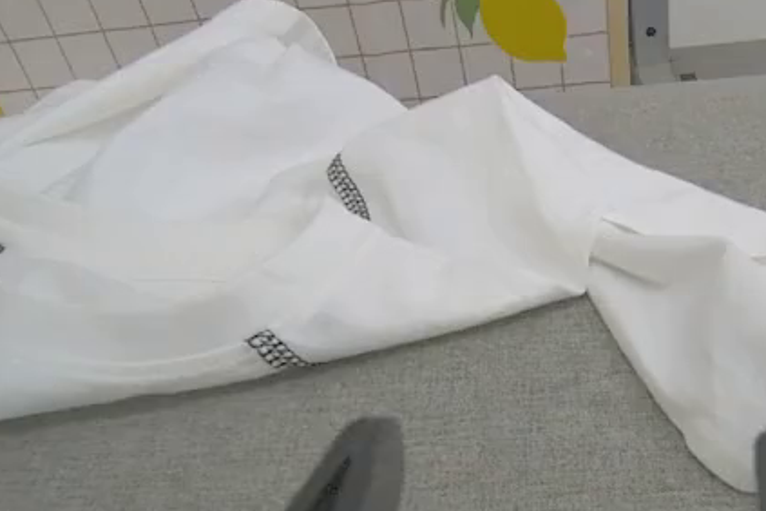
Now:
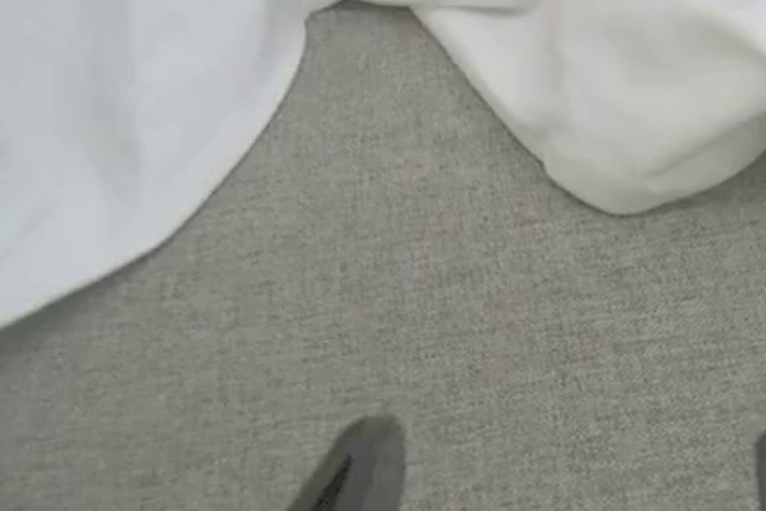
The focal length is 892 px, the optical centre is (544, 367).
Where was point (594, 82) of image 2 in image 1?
[736, 387]
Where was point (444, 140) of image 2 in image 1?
[599, 400]
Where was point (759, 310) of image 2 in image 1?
out of view
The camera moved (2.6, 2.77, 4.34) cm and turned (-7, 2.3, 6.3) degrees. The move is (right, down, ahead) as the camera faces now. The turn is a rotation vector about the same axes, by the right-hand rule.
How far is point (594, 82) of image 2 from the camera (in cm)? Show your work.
In image 1: (736, 387)
Lens distortion: small
Without the rotation = (736, 387) rotated by (7, -2.3, -6.3) degrees = (695, 259)
Shift in y = 259 - 82 = 177 px
Pixels from centre = 259 - 367 = -108 px
Depth = (focal length · move down - pixels from centre · move ahead) / shift = (892 · 2.77 - (-108) · 4.34) / 177 = (2470.84 - (-468.72)) / 177 = 2939.56 / 177 = 16.6 cm
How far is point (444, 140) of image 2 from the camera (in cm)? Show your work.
In image 1: (599, 400)
Lens distortion: small
Without the rotation = (599, 400) rotated by (7, -2.3, -6.3) degrees = (561, 287)
Shift in y = 287 - 140 = 147 px
Pixels from centre = 287 - 367 = -80 px
Depth = (focal length · move down - pixels from centre · move ahead) / shift = (892 · 2.77 - (-80) · 4.34) / 147 = (2470.84 - (-347.2)) / 147 = 2818.04 / 147 = 19.2 cm
